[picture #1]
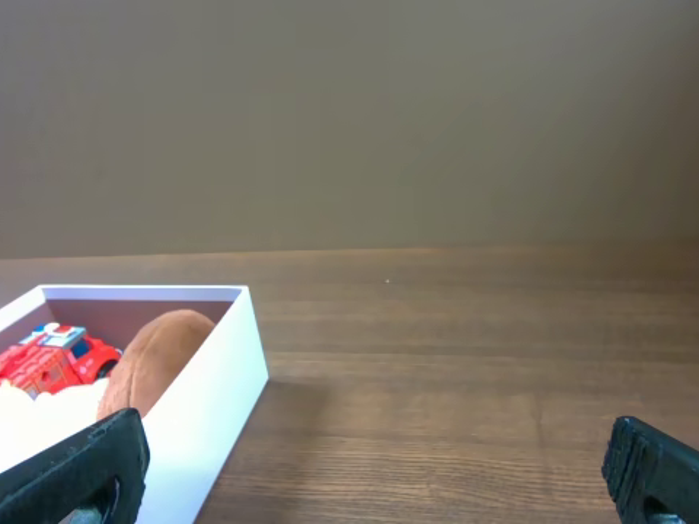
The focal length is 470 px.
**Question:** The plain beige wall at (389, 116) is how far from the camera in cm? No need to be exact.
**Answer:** 55 cm

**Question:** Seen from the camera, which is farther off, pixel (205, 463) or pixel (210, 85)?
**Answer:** pixel (210, 85)

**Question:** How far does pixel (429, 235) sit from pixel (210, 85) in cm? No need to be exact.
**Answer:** 32 cm

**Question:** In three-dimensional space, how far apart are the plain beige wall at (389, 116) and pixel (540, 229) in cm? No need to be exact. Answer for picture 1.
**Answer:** 24 cm

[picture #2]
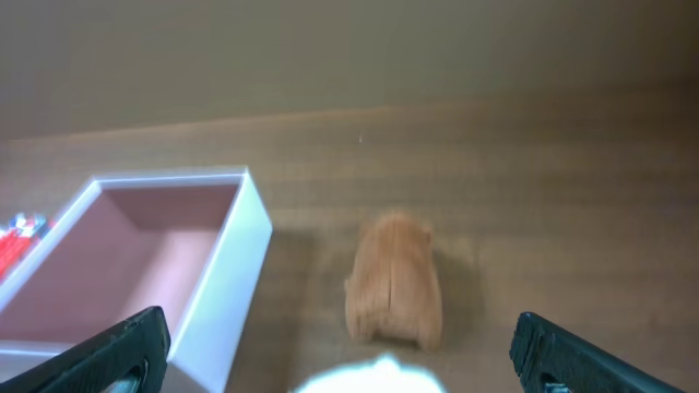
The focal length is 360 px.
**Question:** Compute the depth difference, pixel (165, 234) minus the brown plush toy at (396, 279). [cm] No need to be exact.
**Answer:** 18 cm

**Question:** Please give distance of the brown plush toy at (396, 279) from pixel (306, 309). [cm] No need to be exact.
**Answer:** 12 cm

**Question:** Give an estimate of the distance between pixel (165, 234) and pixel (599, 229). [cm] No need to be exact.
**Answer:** 50 cm

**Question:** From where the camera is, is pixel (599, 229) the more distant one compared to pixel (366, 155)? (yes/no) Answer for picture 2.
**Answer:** no

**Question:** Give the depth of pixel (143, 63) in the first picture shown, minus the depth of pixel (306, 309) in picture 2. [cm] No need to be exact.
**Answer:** 23 cm

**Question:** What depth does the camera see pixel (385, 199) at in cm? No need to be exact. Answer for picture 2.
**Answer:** 44 cm

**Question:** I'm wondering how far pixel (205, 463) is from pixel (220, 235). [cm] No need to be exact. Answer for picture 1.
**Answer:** 40 cm

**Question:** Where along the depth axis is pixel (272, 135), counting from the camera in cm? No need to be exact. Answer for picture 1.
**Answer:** 59 cm

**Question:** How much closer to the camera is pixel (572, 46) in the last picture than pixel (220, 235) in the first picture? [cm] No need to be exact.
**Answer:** 16 cm

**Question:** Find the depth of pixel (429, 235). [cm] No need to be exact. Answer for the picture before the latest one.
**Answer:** 61 cm

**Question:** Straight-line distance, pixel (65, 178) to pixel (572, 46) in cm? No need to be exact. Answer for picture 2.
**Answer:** 81 cm

